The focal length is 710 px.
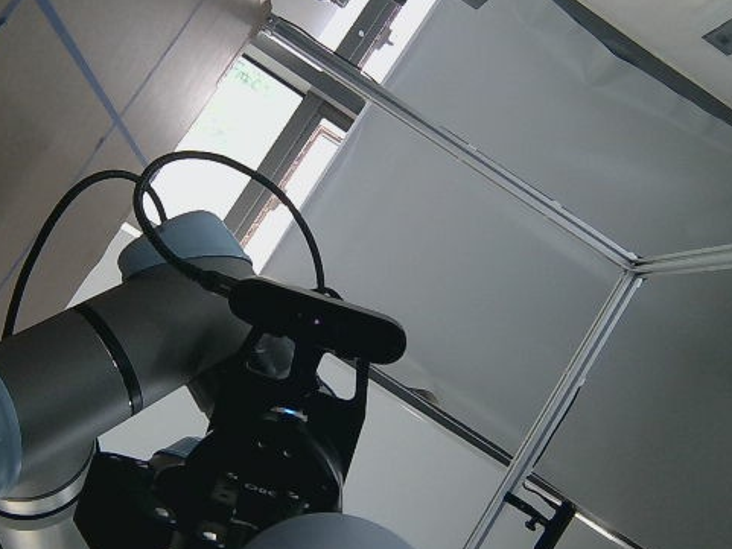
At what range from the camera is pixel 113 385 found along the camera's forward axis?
0.40m

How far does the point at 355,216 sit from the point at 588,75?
1197 mm

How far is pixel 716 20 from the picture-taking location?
264.4 centimetres

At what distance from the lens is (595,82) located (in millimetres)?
3083

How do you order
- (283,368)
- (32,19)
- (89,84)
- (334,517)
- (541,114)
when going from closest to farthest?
1. (334,517)
2. (283,368)
3. (32,19)
4. (89,84)
5. (541,114)

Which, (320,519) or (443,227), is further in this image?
(443,227)

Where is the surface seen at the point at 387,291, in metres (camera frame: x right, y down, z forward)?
(0.083, 0.067, 2.811)

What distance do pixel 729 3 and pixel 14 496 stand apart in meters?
2.77

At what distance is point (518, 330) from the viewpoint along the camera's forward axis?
287.9 centimetres

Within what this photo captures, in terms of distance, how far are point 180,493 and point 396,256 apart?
8.381ft

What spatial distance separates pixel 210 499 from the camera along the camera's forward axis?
10.95 inches

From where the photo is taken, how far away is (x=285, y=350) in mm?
421

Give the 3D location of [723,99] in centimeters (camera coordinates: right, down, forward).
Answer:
(155.2, -76.2, 317.1)

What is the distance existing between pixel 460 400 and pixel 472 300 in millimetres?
402

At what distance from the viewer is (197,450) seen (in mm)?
306

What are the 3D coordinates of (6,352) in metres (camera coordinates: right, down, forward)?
(-0.200, 0.043, 0.383)

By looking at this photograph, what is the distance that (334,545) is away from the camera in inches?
8.34

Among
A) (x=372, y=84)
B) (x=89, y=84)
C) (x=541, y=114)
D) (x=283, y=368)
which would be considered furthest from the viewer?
(x=541, y=114)

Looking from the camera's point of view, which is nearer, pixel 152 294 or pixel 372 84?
pixel 152 294

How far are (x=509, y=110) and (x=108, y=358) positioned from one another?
281.4cm

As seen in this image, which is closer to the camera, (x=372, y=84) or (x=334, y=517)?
(x=334, y=517)

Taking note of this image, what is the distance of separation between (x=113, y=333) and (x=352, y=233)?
240.3 centimetres

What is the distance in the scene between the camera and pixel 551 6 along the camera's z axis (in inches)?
120.66
